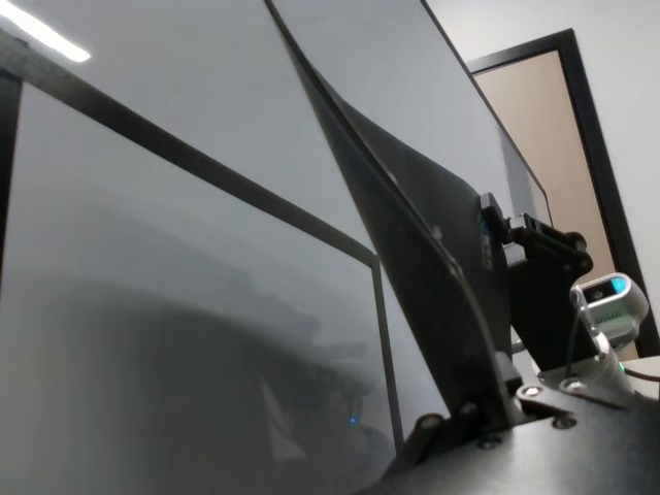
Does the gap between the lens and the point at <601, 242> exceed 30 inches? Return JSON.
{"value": true}
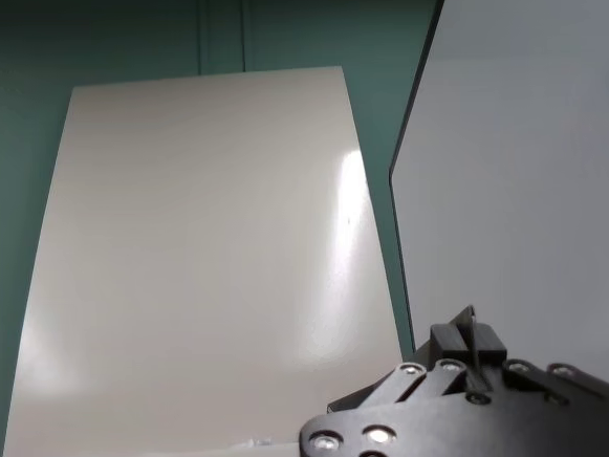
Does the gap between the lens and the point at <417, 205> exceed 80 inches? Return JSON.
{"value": false}
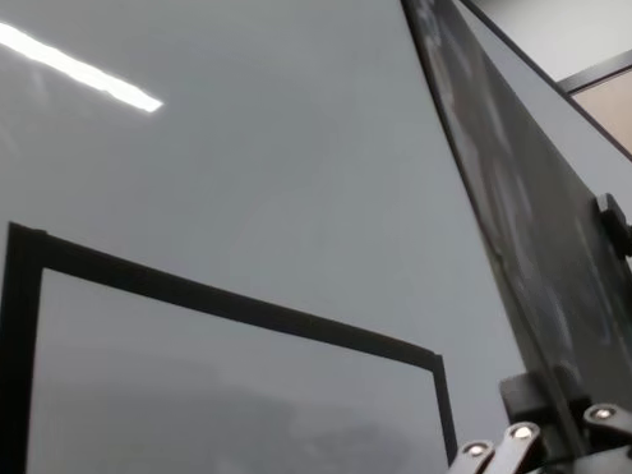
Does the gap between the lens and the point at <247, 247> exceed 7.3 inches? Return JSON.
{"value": true}
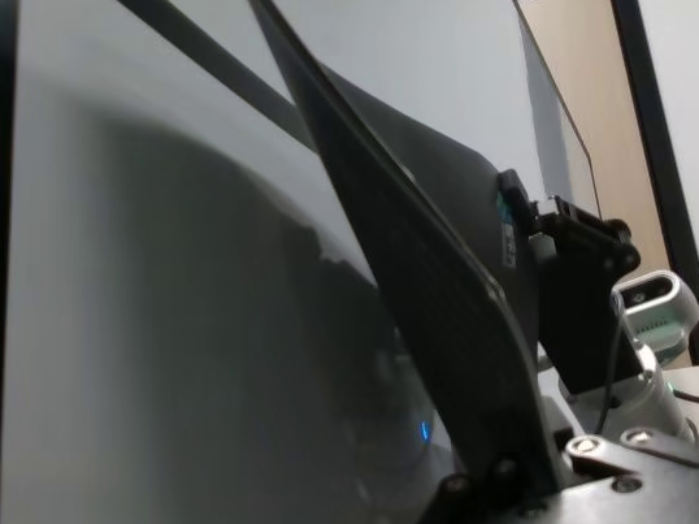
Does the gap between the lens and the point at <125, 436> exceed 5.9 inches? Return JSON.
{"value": true}
